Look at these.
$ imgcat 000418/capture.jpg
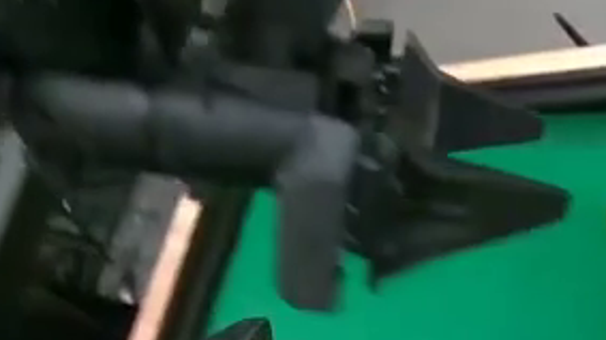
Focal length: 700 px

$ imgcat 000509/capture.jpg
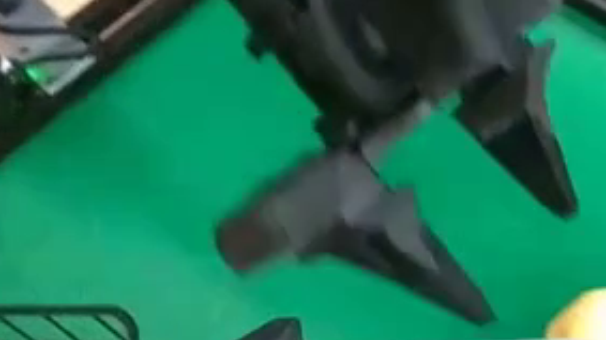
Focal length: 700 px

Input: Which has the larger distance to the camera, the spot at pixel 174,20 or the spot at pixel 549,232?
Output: spot at pixel 174,20
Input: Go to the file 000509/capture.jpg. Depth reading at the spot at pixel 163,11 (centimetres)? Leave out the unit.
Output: 66.7
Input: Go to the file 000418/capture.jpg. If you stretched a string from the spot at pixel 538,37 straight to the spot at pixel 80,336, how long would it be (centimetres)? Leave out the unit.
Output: 129.1
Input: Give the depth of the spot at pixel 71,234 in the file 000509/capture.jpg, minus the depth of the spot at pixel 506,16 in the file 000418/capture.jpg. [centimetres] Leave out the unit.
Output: -131.3
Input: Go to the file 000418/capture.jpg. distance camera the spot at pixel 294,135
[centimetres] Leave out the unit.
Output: 25.9
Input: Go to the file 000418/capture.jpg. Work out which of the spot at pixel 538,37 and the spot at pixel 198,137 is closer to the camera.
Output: spot at pixel 198,137
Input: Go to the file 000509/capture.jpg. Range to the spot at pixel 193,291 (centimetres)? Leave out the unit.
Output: 50.4
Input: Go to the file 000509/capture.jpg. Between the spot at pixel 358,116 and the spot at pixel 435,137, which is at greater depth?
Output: spot at pixel 435,137
